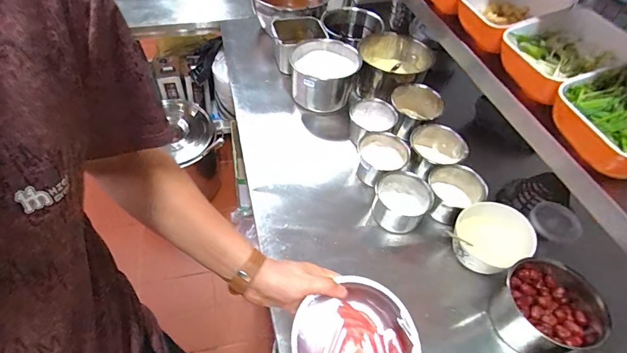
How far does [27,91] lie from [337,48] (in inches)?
37.52

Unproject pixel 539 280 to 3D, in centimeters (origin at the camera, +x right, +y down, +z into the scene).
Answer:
(41.9, 19.3, 73.4)

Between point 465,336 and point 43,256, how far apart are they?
0.72m

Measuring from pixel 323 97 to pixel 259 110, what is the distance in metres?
0.20

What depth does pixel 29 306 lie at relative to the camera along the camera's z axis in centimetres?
24.4

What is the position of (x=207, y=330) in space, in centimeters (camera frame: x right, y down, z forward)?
(-41.3, 59.4, 142.0)

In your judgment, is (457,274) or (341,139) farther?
(341,139)

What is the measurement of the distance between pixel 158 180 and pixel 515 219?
0.68 meters

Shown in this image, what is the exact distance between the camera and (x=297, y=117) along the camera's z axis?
1.05 meters

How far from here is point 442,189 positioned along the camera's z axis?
3.040 ft

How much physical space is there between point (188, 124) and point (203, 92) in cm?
16.3

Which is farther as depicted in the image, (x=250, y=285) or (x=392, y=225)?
(x=392, y=225)

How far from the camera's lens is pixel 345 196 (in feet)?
3.06

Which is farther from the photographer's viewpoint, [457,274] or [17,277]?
[457,274]

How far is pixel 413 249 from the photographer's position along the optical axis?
32.80 inches

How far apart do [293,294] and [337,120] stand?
2.129ft

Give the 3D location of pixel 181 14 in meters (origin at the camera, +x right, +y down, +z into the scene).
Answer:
(-0.576, -0.706, 1.535)

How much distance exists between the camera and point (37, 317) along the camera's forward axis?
0.821 ft

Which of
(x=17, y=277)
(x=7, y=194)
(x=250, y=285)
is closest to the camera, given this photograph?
(x=7, y=194)

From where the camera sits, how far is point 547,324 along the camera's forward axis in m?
0.69

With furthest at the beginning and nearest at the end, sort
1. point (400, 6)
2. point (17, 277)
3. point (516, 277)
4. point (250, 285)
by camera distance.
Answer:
1. point (400, 6)
2. point (516, 277)
3. point (250, 285)
4. point (17, 277)

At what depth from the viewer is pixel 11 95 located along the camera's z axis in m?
0.20

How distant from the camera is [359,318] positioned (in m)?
0.55
